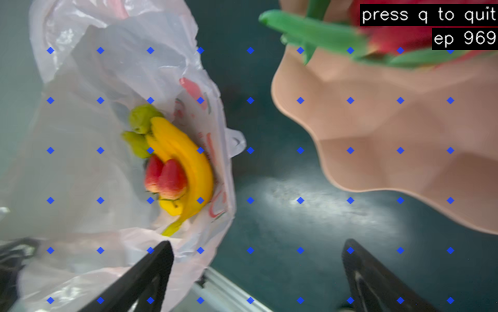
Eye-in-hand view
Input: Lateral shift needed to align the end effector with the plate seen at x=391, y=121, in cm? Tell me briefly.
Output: 13.5 cm right.
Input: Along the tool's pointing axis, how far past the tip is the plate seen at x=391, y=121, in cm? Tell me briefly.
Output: Around 10.9 cm to go.
